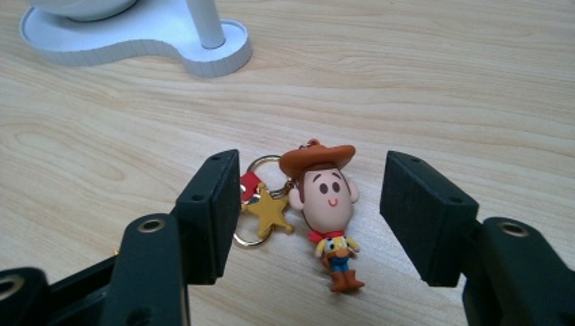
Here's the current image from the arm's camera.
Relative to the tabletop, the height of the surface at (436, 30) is 0 cm.
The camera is 15 cm above the tabletop.
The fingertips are 5 cm off the tabletop.
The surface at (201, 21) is 3 cm above the tabletop.
